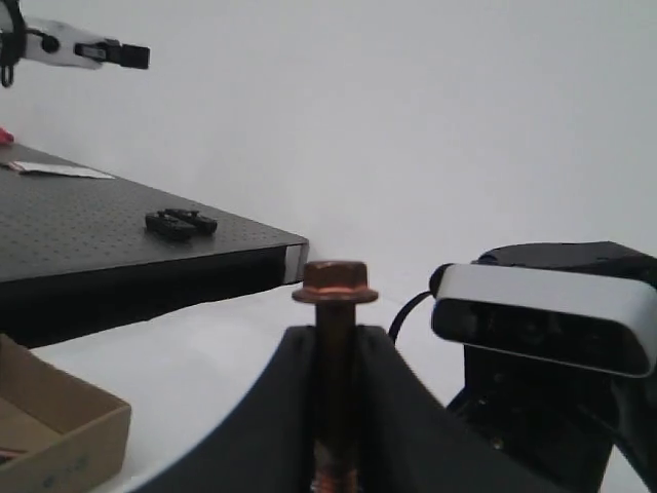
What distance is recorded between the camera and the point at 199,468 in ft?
0.211

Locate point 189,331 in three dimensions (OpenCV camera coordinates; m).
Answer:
(-0.158, 0.121, 0.577)

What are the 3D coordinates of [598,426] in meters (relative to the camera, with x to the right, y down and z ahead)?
(0.100, 0.075, 0.190)

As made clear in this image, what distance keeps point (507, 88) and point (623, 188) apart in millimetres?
201

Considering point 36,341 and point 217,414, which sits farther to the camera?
point 36,341

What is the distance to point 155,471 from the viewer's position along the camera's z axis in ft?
1.155

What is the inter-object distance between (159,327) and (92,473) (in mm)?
263

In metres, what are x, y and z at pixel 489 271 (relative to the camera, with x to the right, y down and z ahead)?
(0.058, 0.017, 0.183)

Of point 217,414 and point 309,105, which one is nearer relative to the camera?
point 217,414

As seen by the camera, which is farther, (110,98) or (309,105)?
(110,98)

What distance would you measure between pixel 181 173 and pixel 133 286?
52.7 cm

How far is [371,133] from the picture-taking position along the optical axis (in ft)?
2.734

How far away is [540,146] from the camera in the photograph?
698 millimetres

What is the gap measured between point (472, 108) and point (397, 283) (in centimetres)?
29.9

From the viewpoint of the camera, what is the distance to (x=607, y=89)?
0.649 m

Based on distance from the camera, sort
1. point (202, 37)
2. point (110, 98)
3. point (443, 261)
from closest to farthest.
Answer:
point (443, 261), point (202, 37), point (110, 98)

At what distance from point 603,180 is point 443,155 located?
216mm

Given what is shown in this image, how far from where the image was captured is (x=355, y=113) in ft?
2.774

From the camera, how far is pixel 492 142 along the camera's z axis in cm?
73.2

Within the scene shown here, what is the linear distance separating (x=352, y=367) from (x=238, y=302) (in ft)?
1.973

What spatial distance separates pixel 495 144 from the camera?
28.73 inches

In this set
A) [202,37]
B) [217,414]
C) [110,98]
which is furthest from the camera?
[110,98]

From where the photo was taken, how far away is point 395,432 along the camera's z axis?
73mm
